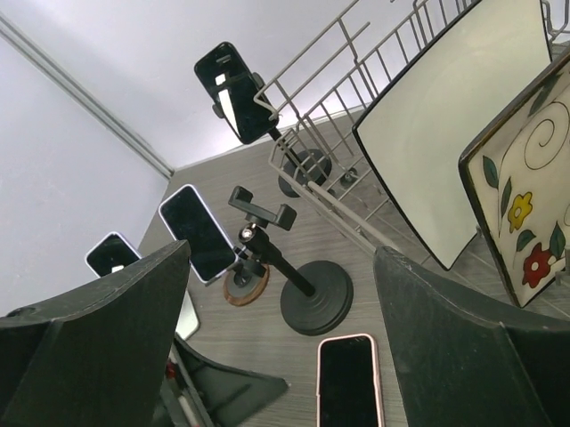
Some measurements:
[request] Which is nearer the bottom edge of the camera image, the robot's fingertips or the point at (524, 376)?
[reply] the point at (524, 376)
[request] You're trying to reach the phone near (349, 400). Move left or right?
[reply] right
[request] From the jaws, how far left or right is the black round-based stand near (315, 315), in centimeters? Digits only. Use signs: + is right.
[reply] 4.2
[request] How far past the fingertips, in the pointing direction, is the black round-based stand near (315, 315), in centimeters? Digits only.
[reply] 11.4
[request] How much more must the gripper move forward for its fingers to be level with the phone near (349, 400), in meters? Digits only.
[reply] 0.007
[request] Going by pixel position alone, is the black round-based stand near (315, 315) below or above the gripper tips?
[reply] below
